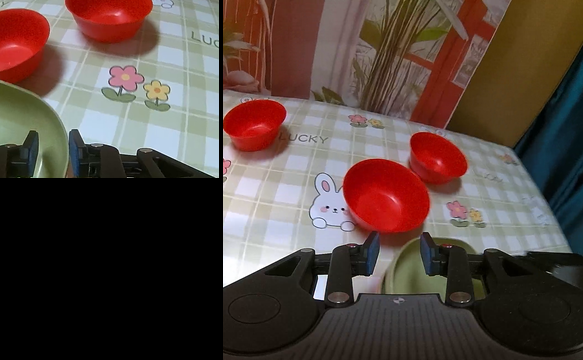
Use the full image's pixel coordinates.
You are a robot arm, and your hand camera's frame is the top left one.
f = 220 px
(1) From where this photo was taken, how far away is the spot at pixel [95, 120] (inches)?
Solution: Estimated at 10.1 inches.
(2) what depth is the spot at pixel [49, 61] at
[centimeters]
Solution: 30.9 centimeters from the camera.
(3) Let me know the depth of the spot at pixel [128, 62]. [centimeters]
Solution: Around 31.5 centimeters.
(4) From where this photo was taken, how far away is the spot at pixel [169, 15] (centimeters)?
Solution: 39.8 centimeters, roughly.
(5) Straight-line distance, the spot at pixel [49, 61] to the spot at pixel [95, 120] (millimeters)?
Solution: I get 114 millimeters.
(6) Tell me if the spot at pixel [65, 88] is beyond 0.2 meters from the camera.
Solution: yep
